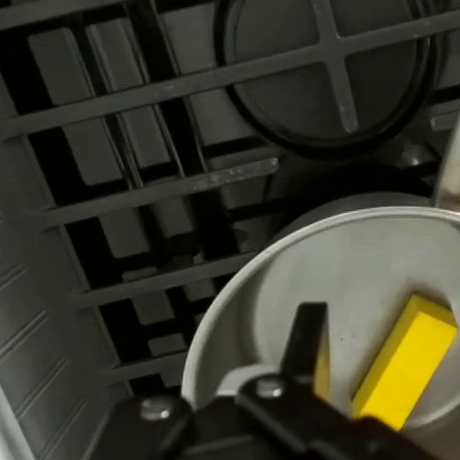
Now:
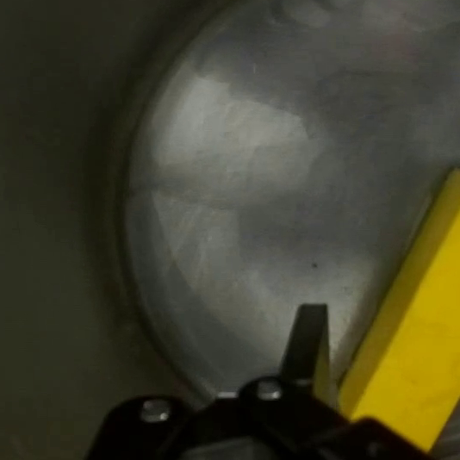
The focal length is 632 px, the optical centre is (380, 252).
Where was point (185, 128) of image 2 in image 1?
[280, 273]
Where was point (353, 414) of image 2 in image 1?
[356, 414]
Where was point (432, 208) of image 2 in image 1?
[402, 312]
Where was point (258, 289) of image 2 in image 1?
hidden
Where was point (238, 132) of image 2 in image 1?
[306, 275]
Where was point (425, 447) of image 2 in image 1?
[396, 431]
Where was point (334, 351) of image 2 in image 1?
[350, 380]
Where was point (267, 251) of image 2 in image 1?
hidden
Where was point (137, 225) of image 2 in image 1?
[254, 319]
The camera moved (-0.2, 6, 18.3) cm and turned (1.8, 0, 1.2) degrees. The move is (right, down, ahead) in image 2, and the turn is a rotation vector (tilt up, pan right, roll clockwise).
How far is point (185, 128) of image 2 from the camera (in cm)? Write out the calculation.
In image 1: (280, 273)
Lens distortion: small
With the camera's turn undone = (280, 273) rotated by (-1.8, 0, -1.2) degrees = (281, 295)
Disparity in y = 295 - 128 = 167 px
Pixels from centre = 295 - 252 = 43 px
Depth = (focal length × move down - pixels from centre × move ahead) / disparity = (632 × 6 - 43 × 18.3) / 167 = (3792 - 786.9) / 167 = 3005.1 / 167 = 18.0 cm
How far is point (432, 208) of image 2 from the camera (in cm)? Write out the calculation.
In image 1: (402, 312)
Lens distortion: small
With the camera's turn undone = (402, 312) rotated by (-1.8, 0, -1.2) degrees = (404, 332)
Disparity in y = 332 - 208 = 124 px
Pixels from centre = 332 - 252 = 80 px
Depth = (focal length × move down - pixels from centre × move ahead) / disparity = (632 × 6 - 80 × 18.3) / 124 = (3792 - 1464) / 124 = 2328 / 124 = 18.8 cm
